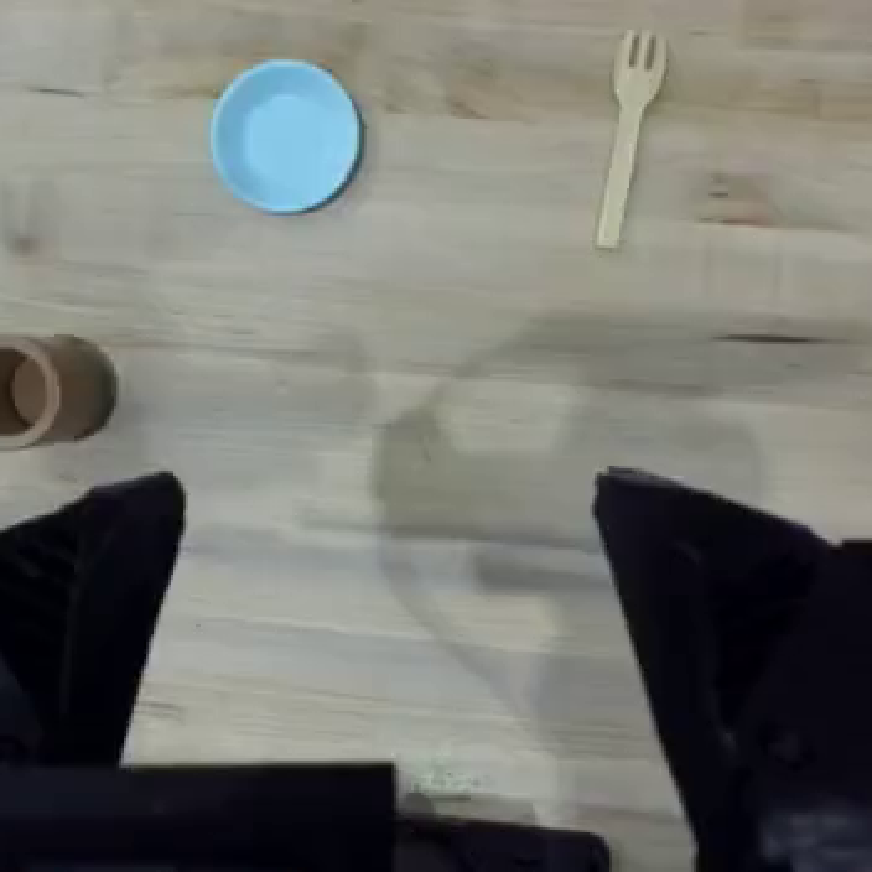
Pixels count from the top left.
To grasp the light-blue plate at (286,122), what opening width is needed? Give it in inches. 3.1 inches
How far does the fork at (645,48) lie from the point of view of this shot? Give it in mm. 470 millimeters
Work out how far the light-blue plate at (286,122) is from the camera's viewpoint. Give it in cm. 48.2 centimeters
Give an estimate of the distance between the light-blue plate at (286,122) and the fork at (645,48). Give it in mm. 191 millimeters
